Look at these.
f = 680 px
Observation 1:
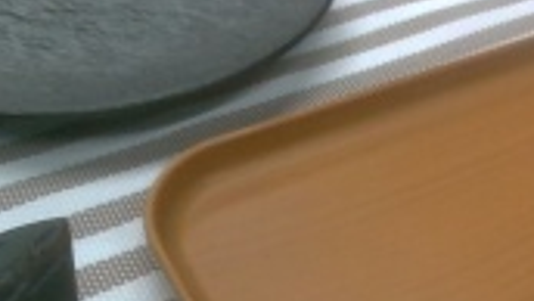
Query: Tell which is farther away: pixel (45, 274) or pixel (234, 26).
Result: pixel (234, 26)
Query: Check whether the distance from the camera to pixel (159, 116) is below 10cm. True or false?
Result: False
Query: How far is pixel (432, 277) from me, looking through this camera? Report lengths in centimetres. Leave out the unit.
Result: 19.2
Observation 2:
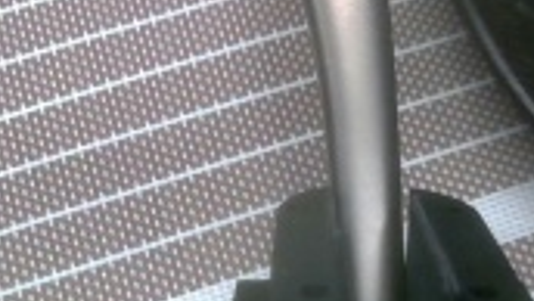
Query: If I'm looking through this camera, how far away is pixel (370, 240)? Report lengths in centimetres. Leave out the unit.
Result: 9.0
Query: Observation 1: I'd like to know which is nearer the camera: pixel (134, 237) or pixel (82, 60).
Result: pixel (134, 237)
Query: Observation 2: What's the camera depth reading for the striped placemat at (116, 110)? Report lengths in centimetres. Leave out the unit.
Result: 15.5
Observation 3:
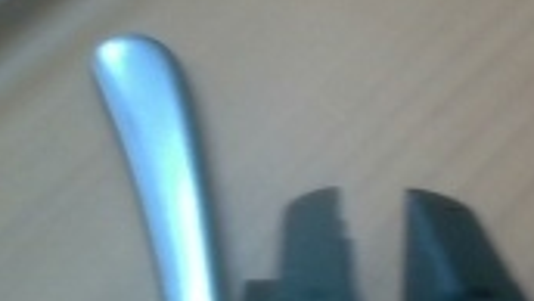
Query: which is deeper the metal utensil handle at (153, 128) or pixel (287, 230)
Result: metal utensil handle at (153, 128)
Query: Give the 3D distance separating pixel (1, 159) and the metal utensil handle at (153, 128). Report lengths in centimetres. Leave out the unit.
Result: 3.1
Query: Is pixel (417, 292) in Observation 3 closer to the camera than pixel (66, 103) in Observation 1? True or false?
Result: True
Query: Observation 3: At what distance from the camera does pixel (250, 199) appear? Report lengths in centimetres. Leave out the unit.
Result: 13.8
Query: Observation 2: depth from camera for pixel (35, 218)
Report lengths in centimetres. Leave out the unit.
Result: 14.8
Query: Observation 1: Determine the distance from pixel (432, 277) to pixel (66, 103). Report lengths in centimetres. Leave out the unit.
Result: 13.1
